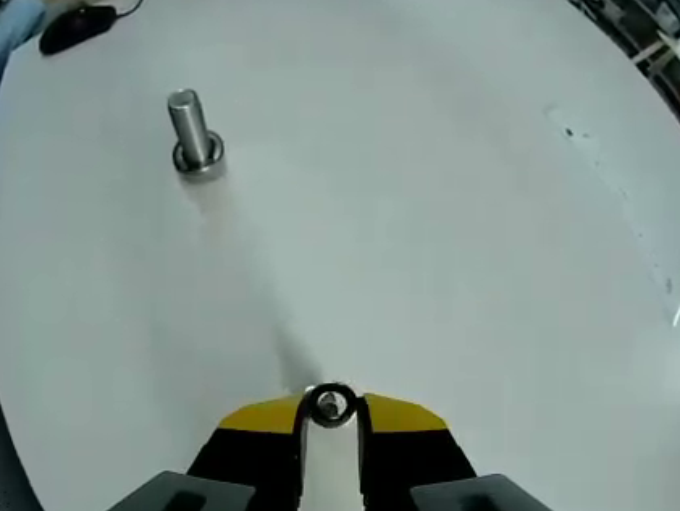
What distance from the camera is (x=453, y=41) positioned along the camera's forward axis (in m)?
0.332

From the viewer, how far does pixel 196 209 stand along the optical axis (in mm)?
211

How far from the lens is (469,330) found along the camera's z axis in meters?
0.210

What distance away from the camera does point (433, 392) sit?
0.193 metres

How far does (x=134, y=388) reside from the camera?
0.540 feet

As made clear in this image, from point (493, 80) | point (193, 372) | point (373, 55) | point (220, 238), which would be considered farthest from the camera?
point (493, 80)

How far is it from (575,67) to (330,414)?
0.594m

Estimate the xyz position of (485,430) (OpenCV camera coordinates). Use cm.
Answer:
(9.6, 11.4, 18.8)

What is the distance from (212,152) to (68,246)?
4.96 inches

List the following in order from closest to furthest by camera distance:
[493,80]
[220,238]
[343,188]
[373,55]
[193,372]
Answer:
[193,372]
[220,238]
[343,188]
[373,55]
[493,80]

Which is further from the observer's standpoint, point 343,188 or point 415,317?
point 343,188

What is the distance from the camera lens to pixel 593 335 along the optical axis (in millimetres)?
225

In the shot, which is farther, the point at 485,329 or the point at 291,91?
the point at 291,91

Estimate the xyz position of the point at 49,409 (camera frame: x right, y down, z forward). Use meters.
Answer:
(-0.188, 0.104, 0.145)

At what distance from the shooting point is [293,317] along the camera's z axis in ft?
0.645

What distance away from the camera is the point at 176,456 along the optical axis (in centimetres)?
15.6

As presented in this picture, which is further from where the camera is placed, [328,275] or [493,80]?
[493,80]

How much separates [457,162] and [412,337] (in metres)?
0.146

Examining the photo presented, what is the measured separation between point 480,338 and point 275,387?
0.134 meters

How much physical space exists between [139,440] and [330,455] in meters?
0.113

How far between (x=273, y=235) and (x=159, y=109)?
0.155 metres

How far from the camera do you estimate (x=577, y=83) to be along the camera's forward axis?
367 mm

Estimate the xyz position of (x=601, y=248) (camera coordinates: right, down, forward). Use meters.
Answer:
(0.253, -0.005, 0.259)
